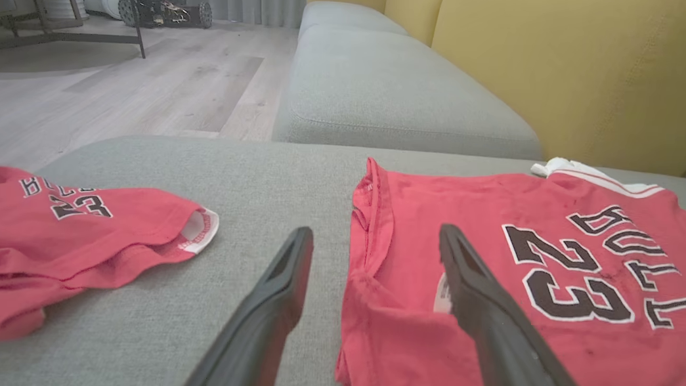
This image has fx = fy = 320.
(1) Would you say the spot at pixel (x=117, y=41) or the spot at pixel (x=637, y=127) is farther from the camera?
Solution: the spot at pixel (x=117, y=41)
(2) From where this photo was taken, how far away is the spot at pixel (x=93, y=249)?
Solution: 21.4cm
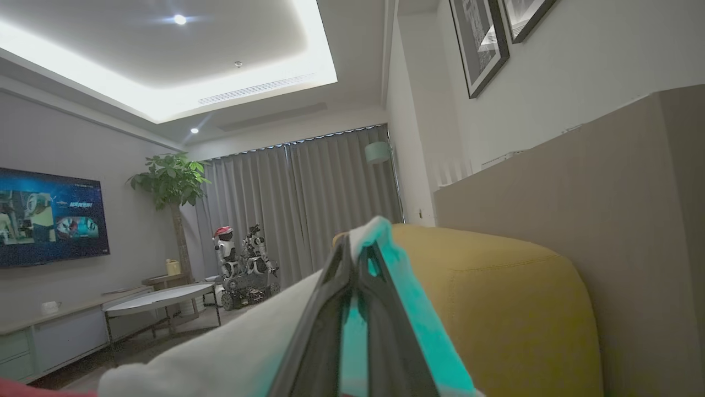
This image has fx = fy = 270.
(3) Would you say the spot at pixel (x=293, y=179) or the spot at pixel (x=552, y=184) is farther from the camera?
Solution: the spot at pixel (x=293, y=179)
(4) From where this photo was taken, how far away is the spot at pixel (x=65, y=79)?
Solution: 225.0cm
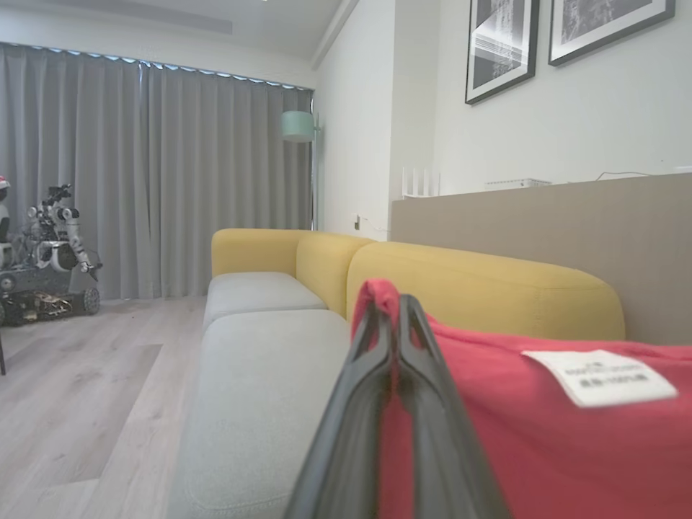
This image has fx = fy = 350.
(5) Would you say the spot at pixel (x=149, y=130) or the spot at pixel (x=124, y=423) is farther from the camera?
Solution: the spot at pixel (x=149, y=130)
(6) From where this photo was taken, how far away is the spot at pixel (x=252, y=144)?
Solution: 358.6cm
